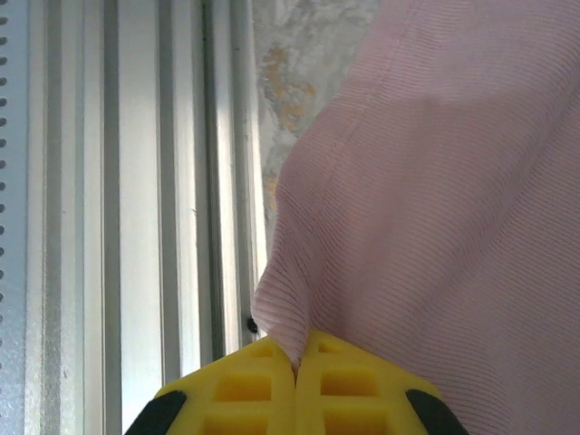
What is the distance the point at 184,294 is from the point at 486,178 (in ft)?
0.411

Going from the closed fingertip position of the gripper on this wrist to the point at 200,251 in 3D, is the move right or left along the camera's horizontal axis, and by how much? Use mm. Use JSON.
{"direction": "left", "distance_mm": 41}

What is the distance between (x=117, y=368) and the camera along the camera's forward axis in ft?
0.512

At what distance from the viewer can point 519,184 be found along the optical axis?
11.7 cm

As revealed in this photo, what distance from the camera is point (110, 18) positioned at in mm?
174

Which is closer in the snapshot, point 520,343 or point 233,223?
point 520,343

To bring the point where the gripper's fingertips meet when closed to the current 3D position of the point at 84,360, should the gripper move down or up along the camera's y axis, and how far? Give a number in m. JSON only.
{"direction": "down", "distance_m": 0.028}

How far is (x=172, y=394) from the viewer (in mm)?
63

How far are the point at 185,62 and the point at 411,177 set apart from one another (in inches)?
4.52

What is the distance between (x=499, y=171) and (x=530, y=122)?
0.021 metres

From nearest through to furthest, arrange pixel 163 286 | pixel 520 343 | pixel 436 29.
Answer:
pixel 520 343
pixel 436 29
pixel 163 286

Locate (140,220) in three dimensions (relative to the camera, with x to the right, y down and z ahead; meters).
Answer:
(-0.068, 0.001, 0.160)

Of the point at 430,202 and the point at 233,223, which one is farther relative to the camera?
the point at 233,223

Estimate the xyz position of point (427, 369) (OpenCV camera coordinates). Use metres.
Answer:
(0.039, 0.043, 0.100)

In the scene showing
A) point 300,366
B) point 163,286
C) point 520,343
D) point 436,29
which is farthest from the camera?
point 163,286

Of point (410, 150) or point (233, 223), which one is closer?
point (410, 150)

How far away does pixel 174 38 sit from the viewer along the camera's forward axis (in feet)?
0.542

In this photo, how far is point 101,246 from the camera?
0.162m

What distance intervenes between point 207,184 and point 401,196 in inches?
3.33

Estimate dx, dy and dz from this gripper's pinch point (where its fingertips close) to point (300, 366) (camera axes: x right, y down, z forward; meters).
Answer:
(0.001, -0.005, -0.021)

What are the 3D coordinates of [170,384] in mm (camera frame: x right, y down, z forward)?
(-23, 32, 68)

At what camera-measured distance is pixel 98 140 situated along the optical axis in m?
0.167

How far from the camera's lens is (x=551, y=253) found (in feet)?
0.373

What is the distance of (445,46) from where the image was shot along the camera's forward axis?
131mm

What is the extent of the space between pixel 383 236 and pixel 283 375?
57 millimetres

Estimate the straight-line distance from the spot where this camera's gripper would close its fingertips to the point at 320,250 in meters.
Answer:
0.028

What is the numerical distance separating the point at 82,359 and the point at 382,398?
5.79 inches
